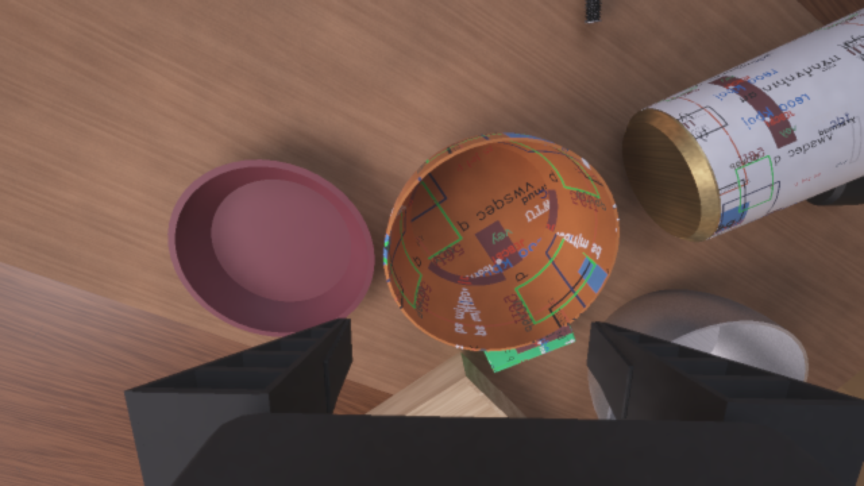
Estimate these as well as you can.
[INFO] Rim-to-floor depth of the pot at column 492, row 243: 5.0 cm
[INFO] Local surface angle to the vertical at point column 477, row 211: 90 degrees
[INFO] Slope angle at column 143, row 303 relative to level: 1 degree
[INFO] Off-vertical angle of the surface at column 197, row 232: 36 degrees
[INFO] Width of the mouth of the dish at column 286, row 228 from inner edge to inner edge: 9.5 cm
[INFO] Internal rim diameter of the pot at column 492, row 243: 10.1 cm
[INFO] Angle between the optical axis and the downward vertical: 26 degrees
